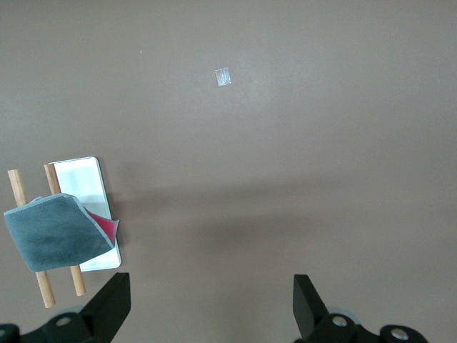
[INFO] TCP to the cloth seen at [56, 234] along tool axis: 28.9 centimeters
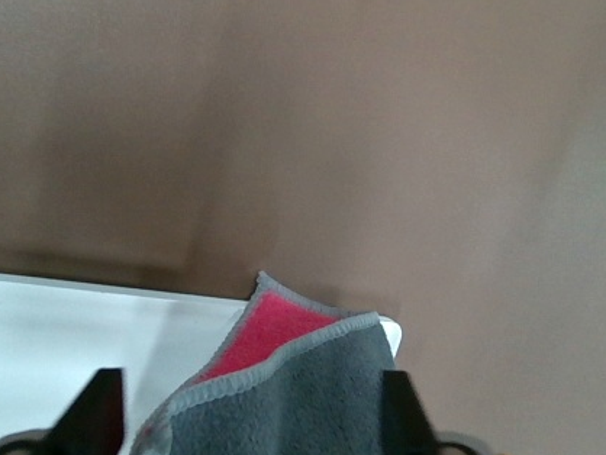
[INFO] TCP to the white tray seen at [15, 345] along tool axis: 7.9 centimeters
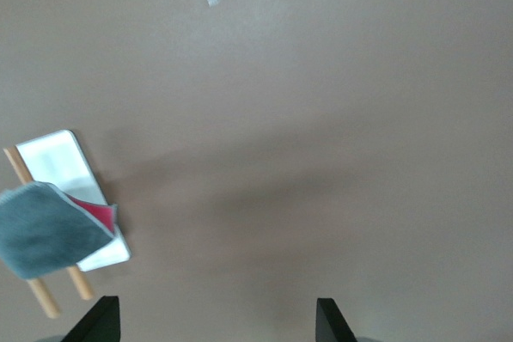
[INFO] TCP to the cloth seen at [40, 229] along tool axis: 27.5 centimeters
